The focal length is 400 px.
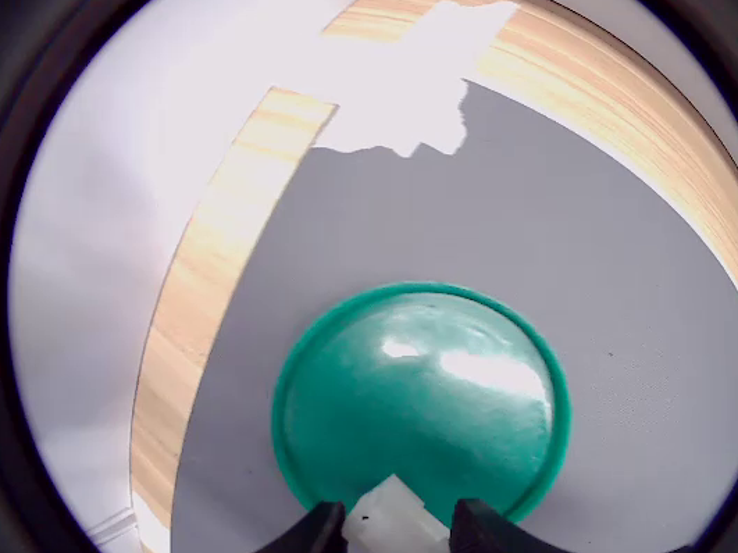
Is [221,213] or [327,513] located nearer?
[327,513]

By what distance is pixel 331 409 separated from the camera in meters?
0.106

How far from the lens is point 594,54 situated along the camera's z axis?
10.9 centimetres

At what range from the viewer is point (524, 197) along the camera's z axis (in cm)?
10.7

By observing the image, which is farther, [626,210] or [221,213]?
[221,213]

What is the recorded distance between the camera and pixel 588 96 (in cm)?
10.7

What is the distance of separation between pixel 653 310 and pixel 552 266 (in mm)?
43

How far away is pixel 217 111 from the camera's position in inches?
4.31

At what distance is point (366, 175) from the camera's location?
0.117m

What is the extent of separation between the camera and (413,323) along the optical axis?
105mm

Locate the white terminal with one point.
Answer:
(398, 524)

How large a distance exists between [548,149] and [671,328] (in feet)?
0.250

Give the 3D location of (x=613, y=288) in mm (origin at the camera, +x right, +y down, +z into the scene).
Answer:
(74, 2, 99)

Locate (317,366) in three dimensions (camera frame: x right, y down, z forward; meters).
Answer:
(-0.014, 0.025, 0.108)

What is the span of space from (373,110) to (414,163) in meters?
0.025

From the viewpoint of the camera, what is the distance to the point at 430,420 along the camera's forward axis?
10.1 centimetres

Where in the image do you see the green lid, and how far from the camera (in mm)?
[425, 392], 102 mm

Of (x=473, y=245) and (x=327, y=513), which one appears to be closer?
(x=327, y=513)

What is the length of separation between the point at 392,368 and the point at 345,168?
0.201ft
